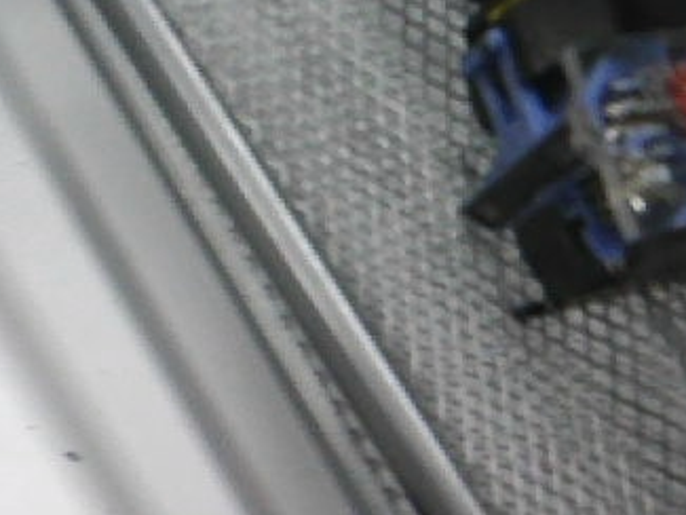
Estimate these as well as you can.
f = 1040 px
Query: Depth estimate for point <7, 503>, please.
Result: Maybe 195 mm.
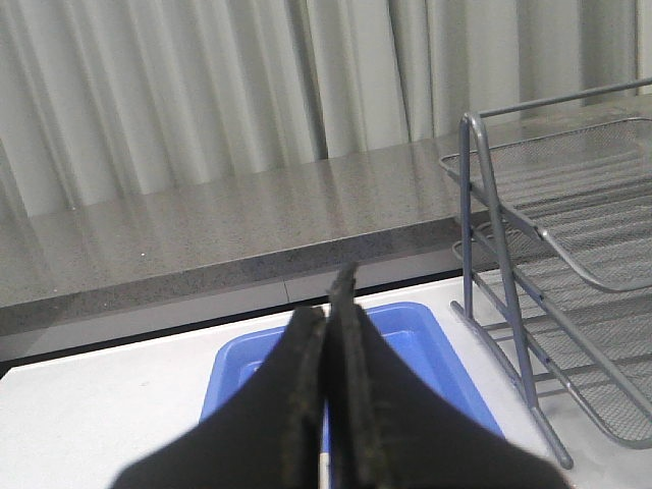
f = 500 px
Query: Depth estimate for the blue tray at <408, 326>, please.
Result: Maybe 614 mm.
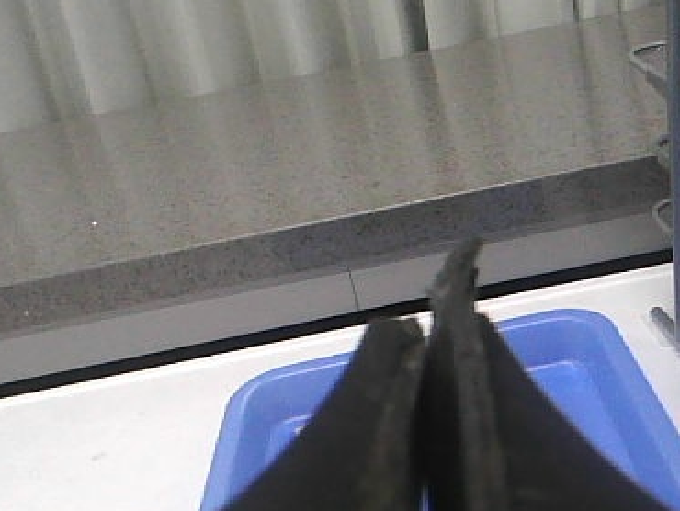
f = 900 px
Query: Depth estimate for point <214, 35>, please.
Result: Maybe 1261 mm.
